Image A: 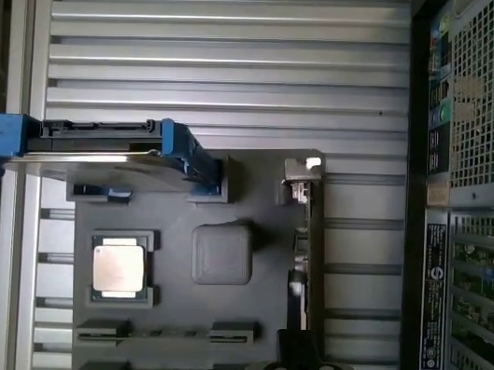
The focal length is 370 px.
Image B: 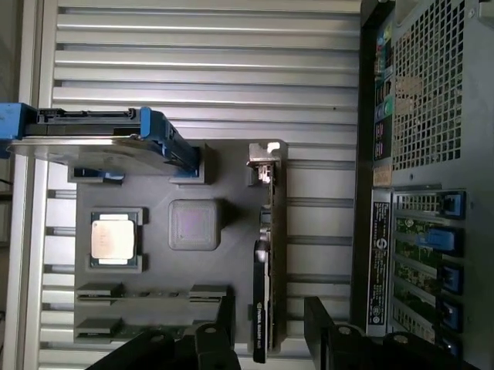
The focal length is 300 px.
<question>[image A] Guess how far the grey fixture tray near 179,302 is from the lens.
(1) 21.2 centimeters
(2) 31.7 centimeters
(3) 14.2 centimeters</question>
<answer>2</answer>
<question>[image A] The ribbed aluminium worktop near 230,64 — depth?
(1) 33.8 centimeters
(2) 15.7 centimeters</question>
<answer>1</answer>
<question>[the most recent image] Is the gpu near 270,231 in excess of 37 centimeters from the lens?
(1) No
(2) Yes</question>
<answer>1</answer>
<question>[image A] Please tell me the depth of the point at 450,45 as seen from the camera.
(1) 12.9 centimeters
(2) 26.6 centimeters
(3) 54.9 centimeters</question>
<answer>2</answer>
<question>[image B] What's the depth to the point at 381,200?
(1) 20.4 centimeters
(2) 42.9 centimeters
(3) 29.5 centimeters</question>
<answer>3</answer>
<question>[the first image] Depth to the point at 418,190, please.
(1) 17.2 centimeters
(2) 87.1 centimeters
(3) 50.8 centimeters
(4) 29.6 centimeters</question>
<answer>4</answer>
